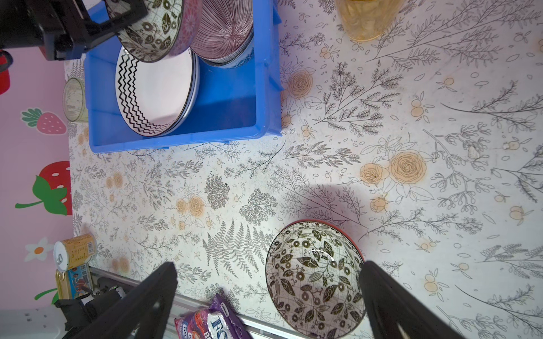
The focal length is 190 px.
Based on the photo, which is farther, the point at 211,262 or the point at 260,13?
the point at 211,262

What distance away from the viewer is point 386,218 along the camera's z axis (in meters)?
0.252

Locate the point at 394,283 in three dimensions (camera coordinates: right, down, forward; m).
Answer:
(0.050, 0.044, 0.076)

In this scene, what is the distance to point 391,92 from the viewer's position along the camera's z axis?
24.7 cm

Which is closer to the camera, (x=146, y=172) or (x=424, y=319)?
(x=424, y=319)

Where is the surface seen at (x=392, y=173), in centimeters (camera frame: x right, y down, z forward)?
(16.1, 1.0, 24.9)

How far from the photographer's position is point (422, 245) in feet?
0.779

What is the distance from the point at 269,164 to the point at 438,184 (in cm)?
22.3

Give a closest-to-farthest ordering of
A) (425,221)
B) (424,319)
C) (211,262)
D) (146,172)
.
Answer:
(424,319) → (425,221) → (211,262) → (146,172)

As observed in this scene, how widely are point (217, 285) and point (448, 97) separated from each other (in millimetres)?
452

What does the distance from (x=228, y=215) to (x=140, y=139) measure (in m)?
0.260

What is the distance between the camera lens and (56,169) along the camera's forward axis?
608mm

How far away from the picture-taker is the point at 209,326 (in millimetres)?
338

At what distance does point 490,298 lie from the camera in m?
0.214

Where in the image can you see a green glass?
[75,99]

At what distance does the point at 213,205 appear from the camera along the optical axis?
367mm

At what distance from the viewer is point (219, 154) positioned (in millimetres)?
358

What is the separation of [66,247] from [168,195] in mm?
336
